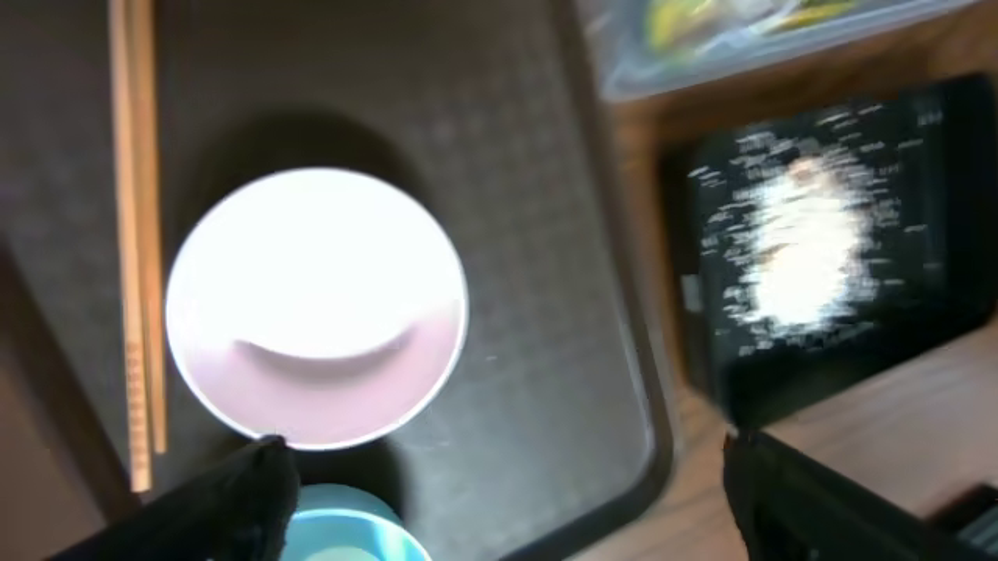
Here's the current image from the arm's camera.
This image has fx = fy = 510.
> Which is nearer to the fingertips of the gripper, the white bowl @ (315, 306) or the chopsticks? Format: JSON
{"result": "white bowl"}
